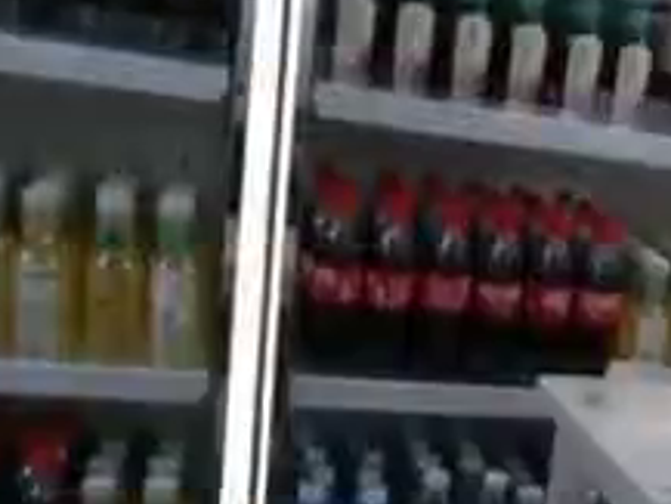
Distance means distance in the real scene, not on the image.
The vector from pixel <483, 202> to pixel <122, 394> has a length of 0.52 meters.
In this image, the depth of pixel <418, 217> is roughly 1.37 meters.
The camera is separated from pixel <542, 20> by 1.35 meters.
Between pixel <282, 122> and pixel <415, 316>, the one that comes first in depth is pixel <282, 122>.
